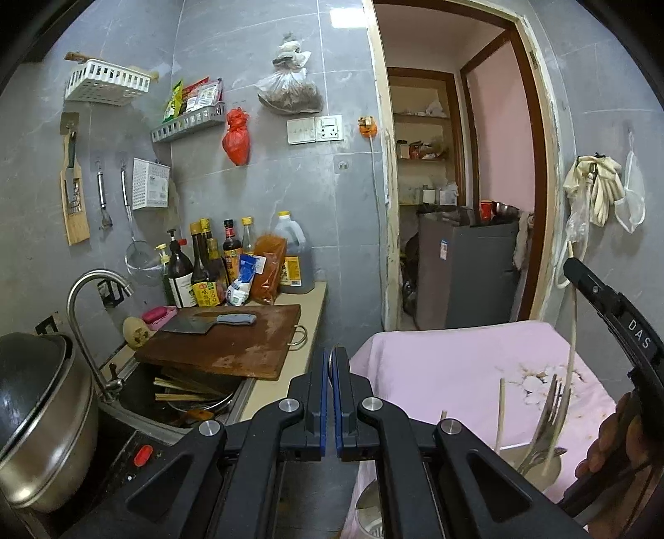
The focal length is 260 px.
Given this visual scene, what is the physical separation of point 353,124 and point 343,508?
1349 mm

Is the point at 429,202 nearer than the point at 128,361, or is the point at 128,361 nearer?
the point at 128,361

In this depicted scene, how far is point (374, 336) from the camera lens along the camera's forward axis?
1.746 feet

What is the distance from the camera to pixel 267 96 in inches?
21.98

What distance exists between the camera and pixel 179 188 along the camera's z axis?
0.768 meters

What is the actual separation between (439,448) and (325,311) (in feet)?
2.788

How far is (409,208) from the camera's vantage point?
1933 millimetres

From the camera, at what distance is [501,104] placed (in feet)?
3.232

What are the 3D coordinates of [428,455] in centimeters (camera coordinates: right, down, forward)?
(3.1, 5.1, 6.2)

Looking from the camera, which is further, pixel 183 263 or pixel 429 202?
pixel 429 202

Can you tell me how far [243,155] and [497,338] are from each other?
0.844 meters

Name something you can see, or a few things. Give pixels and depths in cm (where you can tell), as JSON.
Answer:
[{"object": "fork", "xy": [547, 410]}, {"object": "sink", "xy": [186, 392], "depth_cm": 51.0}, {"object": "utensil cup", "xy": [535, 460]}]

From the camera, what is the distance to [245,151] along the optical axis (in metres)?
0.667

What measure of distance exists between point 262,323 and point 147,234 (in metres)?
0.488

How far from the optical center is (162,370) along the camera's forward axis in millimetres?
508

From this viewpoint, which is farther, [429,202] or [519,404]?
[429,202]

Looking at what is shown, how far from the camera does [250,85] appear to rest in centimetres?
61.5

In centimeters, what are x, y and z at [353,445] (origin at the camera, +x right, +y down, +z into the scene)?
(0.8, 4.6, 6.6)
